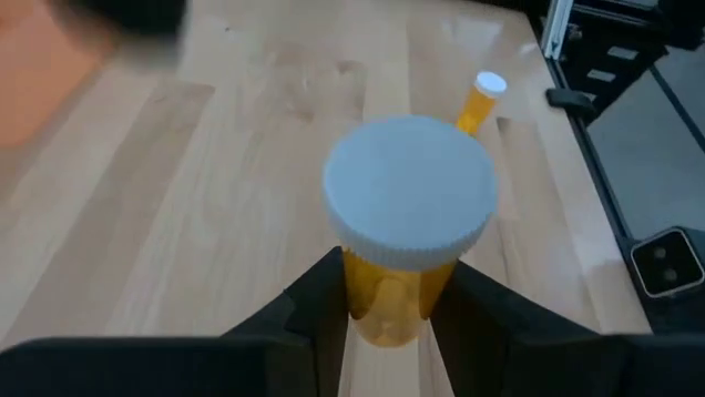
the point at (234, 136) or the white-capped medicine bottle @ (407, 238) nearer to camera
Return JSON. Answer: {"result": "white-capped medicine bottle @ (407, 238)"}
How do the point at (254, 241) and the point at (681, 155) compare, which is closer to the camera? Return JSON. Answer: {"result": "point at (254, 241)"}
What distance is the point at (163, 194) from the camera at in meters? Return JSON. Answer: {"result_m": 0.259}
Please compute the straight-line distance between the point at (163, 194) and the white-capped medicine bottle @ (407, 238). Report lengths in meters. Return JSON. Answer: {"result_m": 0.254}
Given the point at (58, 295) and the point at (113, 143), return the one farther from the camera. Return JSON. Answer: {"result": "point at (113, 143)"}
